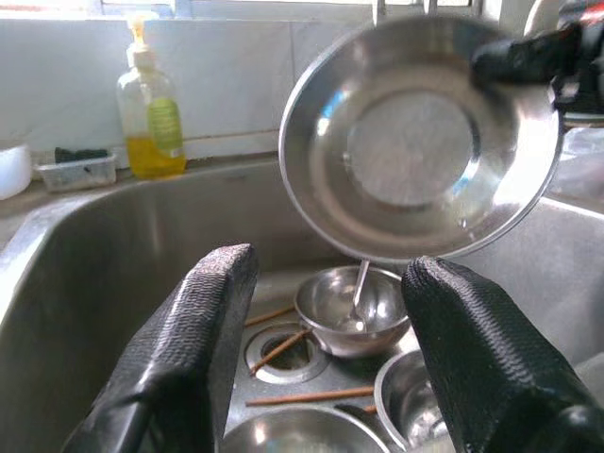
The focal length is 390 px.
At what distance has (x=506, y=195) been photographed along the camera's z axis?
0.260 meters

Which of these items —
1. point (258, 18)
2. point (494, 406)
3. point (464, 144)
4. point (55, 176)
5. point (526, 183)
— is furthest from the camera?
point (258, 18)

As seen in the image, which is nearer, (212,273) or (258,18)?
(212,273)

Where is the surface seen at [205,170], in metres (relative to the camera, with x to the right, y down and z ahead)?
(-0.137, -0.074, 0.512)

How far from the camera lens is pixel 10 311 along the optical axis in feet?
0.734

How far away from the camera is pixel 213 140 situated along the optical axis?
21.86 inches

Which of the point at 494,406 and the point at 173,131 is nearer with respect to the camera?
the point at 494,406

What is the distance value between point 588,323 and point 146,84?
0.515m

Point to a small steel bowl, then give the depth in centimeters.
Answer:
[346, 307], 49.6 centimeters

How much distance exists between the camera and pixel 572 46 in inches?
7.96

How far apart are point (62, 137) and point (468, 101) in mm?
469

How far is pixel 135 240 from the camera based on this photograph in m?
0.454

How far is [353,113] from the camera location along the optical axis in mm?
319

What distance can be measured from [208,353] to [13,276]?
0.271 m

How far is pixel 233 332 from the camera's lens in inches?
2.94

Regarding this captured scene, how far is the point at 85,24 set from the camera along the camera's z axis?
0.449 metres

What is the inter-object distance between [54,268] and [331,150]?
24.7 cm

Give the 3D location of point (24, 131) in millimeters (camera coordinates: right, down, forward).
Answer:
(-343, -114, 460)
